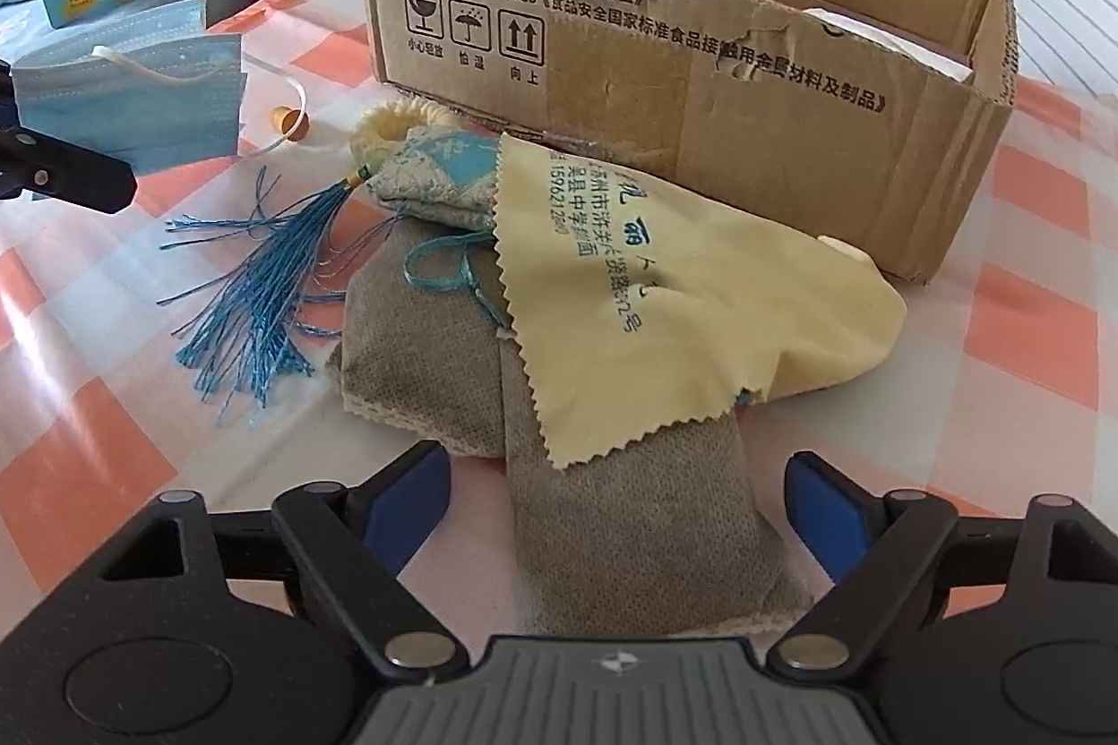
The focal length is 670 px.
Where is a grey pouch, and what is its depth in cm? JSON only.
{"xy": [649, 539], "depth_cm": 13.7}
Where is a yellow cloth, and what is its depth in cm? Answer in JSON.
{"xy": [658, 304], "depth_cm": 16.3}
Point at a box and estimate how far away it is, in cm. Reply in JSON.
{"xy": [519, 9], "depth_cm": 21.7}
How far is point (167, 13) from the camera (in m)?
0.184
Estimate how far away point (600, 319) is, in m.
0.163
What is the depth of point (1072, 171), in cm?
29.4
